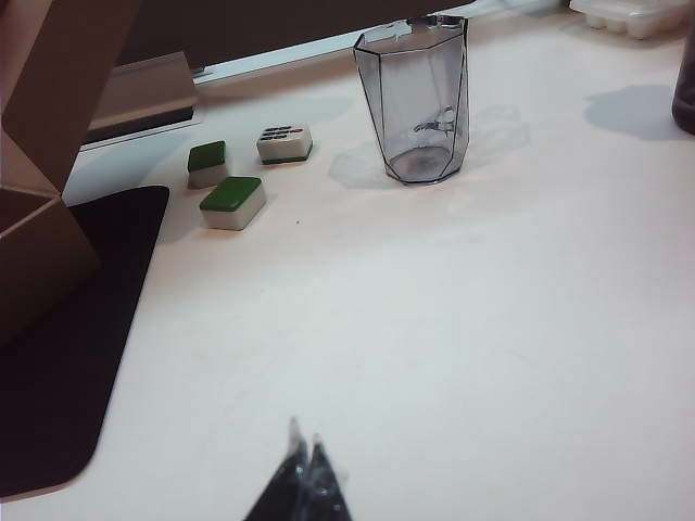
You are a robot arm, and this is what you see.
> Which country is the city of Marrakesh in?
Morocco
> What's the camera depth reading for pixel (x=346, y=35)? Round it.
72 centimetres
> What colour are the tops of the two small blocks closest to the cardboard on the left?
Their tops are green.
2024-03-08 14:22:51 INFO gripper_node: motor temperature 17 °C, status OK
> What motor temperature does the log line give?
The log line gives a motor temperature of 17 °C.
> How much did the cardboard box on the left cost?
Can't tell from the photo.
> please estimate depth for pixel (x=366, y=417)
Round it.
23 centimetres
> Camera distance of the box seen at (x=43, y=163)? Round it.
32 centimetres
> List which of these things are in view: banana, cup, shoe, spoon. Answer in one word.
Cup
